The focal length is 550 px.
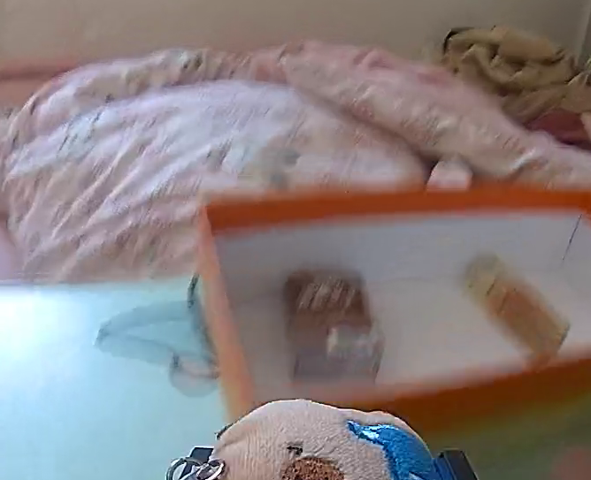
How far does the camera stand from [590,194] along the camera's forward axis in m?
0.309

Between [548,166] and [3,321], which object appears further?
[548,166]

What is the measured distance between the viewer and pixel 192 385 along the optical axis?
24.3 cm

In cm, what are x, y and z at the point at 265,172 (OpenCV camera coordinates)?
(-2.6, -5.9, 47.4)

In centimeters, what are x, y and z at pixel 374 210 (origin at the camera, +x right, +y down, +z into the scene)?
(4.0, -1.5, 27.8)

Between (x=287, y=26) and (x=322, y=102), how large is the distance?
754mm

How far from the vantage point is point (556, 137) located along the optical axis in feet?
2.958

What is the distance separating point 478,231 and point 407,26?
108.3cm

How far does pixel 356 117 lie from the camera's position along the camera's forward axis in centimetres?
57.0

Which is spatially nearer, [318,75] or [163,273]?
[163,273]

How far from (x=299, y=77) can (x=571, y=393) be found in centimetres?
47.9

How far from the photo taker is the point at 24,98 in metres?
1.101

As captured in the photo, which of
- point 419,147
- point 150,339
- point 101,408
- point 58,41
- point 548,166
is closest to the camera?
point 101,408

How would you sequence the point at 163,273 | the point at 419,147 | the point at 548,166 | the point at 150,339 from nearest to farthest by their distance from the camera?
the point at 150,339
the point at 163,273
the point at 548,166
the point at 419,147

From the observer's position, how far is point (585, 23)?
1203 millimetres

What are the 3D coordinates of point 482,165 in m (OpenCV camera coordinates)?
(0.185, -0.079, 0.521)

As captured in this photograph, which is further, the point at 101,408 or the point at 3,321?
the point at 3,321

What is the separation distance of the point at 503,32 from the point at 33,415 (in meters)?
1.134

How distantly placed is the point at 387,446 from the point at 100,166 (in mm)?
477

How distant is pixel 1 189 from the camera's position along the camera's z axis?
0.742 meters

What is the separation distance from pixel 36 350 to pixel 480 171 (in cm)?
43.7

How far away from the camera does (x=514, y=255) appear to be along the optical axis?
32.2 cm

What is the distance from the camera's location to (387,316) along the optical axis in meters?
0.290
